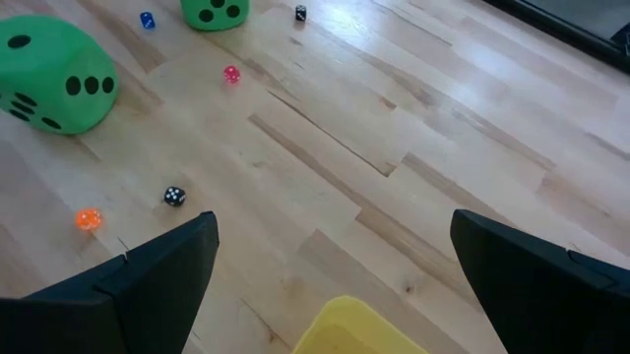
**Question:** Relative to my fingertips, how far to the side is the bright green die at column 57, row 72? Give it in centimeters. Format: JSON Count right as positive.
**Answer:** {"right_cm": -22.7}

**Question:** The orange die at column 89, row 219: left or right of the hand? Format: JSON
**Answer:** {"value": "left"}

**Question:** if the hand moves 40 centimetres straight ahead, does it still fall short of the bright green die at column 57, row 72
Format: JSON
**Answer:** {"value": false}

